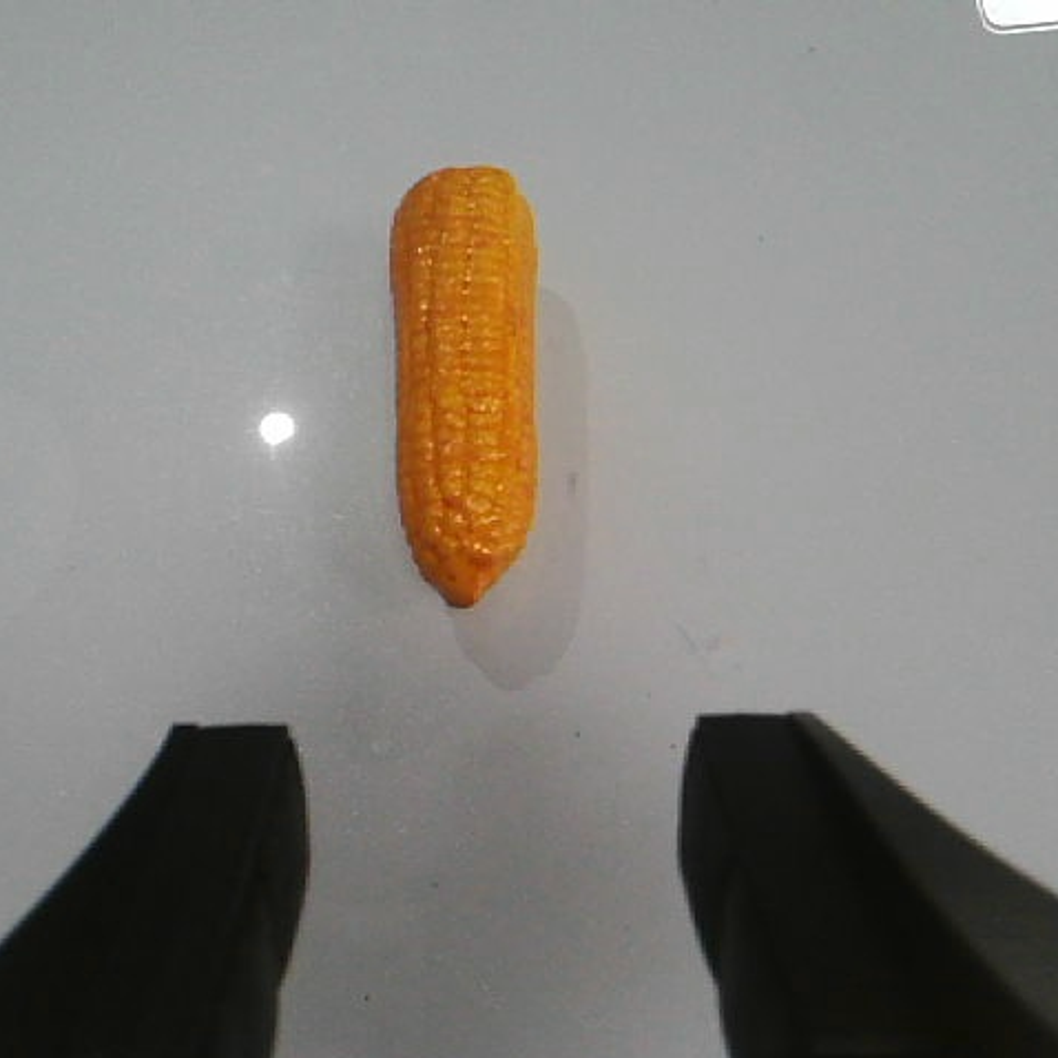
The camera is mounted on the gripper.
The longest visible dimension of the corn is 129 mm.
The width of the corn is 38 mm.
